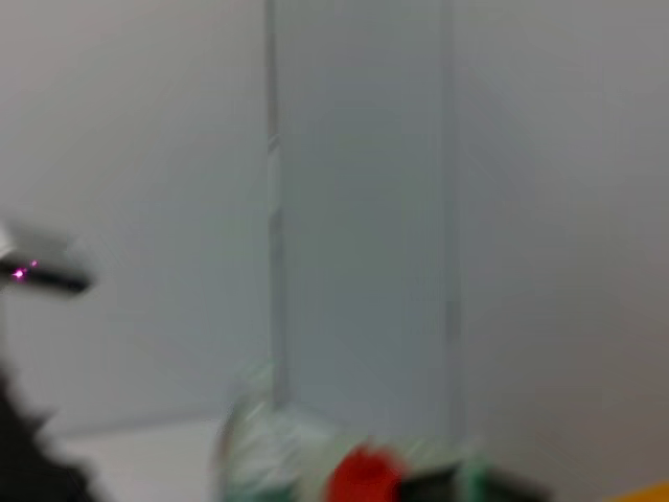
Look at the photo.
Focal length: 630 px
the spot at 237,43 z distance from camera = 1023 millimeters
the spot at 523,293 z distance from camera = 608 millimeters
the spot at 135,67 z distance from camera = 927 millimeters
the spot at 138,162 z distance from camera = 924 millimeters
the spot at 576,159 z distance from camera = 566 millimeters
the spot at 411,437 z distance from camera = 741 millimeters
